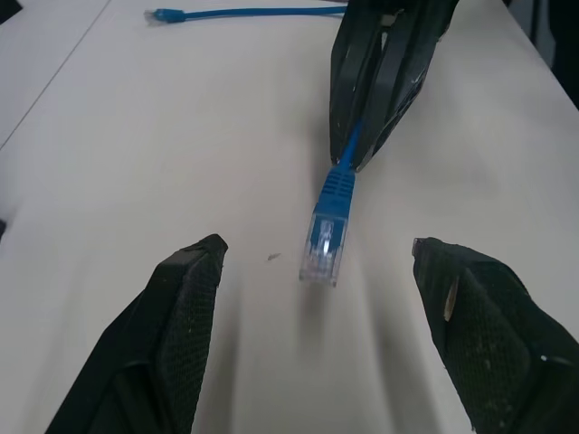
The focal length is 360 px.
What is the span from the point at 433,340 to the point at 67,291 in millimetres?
181

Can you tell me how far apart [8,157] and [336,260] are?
0.286 meters

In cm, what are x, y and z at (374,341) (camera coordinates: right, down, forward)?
(3.3, 4.9, 14.2)

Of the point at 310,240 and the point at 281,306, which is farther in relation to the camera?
the point at 281,306

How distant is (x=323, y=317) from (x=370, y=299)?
0.021 m

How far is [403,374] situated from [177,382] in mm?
96

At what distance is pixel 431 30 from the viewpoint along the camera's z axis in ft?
0.418

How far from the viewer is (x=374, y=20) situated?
0.134 metres

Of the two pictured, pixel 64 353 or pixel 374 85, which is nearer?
pixel 374 85

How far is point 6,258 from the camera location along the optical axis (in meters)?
0.209

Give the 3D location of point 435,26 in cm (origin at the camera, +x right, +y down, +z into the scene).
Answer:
(5.3, -6.9, 12.8)

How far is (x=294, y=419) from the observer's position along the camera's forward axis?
0.424 ft

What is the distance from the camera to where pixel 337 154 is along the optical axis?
134mm

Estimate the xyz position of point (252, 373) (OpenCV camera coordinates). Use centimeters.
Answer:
(-1.5, 6.3, 14.2)

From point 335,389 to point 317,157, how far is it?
123 millimetres

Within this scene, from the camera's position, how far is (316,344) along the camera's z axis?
14.4 cm

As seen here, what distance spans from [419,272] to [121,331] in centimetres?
7.9

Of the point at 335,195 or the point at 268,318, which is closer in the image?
the point at 335,195

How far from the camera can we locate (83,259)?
196mm

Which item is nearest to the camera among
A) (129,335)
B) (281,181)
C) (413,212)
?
(129,335)

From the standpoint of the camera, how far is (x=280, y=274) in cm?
16.6

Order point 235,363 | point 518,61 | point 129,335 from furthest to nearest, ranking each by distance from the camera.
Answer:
point 518,61 > point 235,363 > point 129,335

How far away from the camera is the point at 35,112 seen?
30.4 cm
